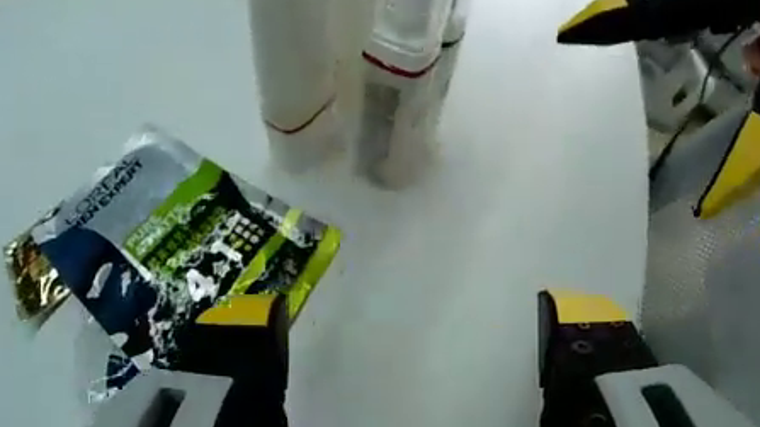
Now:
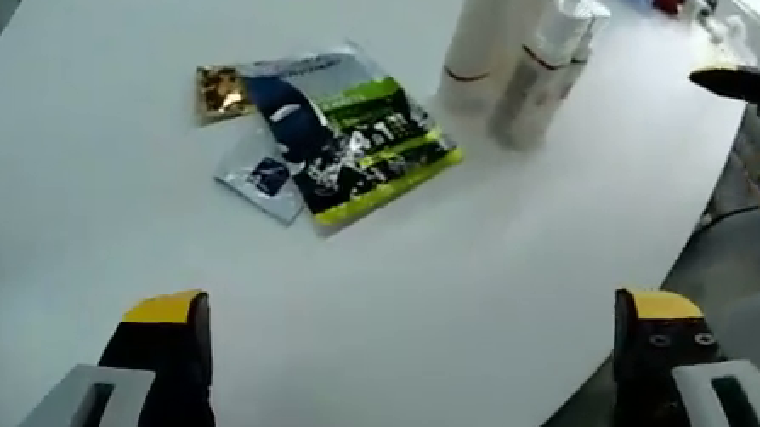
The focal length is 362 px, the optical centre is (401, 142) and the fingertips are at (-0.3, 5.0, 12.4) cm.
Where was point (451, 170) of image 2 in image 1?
[335, 261]
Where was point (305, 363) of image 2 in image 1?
out of view
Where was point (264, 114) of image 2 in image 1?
[79, 296]
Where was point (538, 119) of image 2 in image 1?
[420, 137]
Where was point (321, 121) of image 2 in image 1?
[143, 276]
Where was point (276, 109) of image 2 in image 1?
[91, 281]
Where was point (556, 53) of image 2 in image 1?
[420, 49]
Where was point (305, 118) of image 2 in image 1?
[124, 280]
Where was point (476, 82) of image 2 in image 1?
[314, 122]
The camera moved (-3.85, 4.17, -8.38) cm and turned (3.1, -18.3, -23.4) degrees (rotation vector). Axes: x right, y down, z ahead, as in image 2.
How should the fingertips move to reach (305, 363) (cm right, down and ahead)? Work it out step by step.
In image 1: out of view, so can't triangulate
Depth by eye ~ 15.2 cm
Right of the camera ~ -4.9 cm
Down from the camera ~ 11.1 cm
From the fingertips = (right, down, depth) - fingertips = (-4.9, 11.1, 15.2) - (-0.3, 5.0, 12.4) = (-4.6, 6.1, 2.8) cm
Would the fingertips close on that exact spot? no
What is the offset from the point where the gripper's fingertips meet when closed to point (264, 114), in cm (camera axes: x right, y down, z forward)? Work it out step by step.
In image 1: (79, 296)
Lens distortion: significant, but it mostly cancels in the depth
Corrected for the turn = (79, 296) rotated by (-3.1, 18.3, 23.4) degrees = (211, 191)
Shift in y = 191 - 114 = 77 px
Pixels from centre = 191 - 142 = 49 px
Depth = (focal length * move down - pixels from centre * move ahead) / shift = (362 * 4.17 - 49 * (-8.38)) / 77 = (1509.54 - (-410.62)) / 77 = 1920.16 / 77 = 24.9 cm
Right of the camera ~ -10.0 cm
Down from the camera ~ -2.0 cm
From the fingertips = (right, down, depth) - fingertips = (-10.0, -2.0, 24.9) - (-0.3, 5.0, 12.4) = (-9.7, -7.0, 12.5) cm
Would the fingertips close on that exact spot? no
